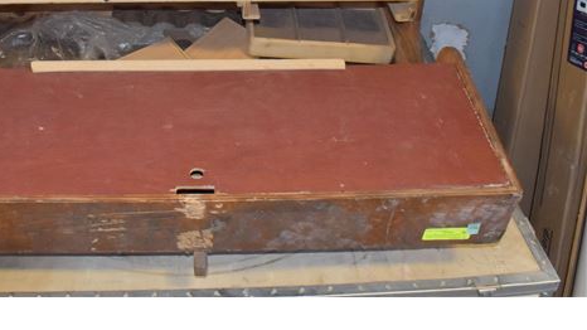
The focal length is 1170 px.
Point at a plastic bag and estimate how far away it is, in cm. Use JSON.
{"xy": [81, 37], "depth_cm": 180.5}
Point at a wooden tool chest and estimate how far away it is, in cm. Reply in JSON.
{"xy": [185, 117], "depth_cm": 151.7}
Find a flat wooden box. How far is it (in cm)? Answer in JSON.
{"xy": [189, 164], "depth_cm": 144.2}
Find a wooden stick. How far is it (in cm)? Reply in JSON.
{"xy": [187, 64], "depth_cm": 162.3}
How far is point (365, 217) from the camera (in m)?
1.407
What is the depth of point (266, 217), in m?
1.397
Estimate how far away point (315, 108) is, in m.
1.532
